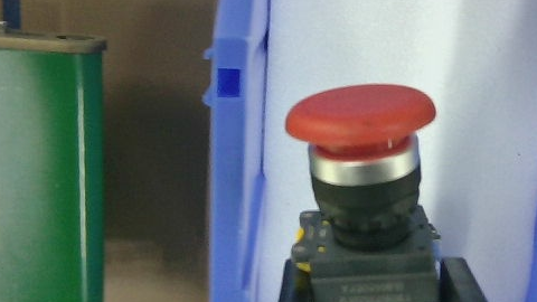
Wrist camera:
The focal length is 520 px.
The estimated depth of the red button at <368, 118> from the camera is 13.0 centimetres.
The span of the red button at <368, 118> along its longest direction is 4.0 centimetres.
